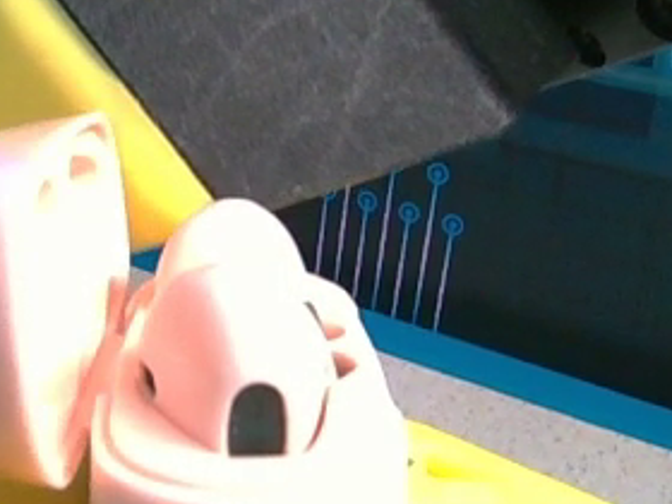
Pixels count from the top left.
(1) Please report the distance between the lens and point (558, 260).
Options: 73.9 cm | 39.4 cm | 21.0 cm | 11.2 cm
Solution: 73.9 cm
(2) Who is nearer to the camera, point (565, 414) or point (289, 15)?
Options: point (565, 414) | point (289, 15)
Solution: point (289, 15)
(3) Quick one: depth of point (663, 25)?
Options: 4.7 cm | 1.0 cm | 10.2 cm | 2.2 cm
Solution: 10.2 cm
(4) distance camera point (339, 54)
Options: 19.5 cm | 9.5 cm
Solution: 9.5 cm
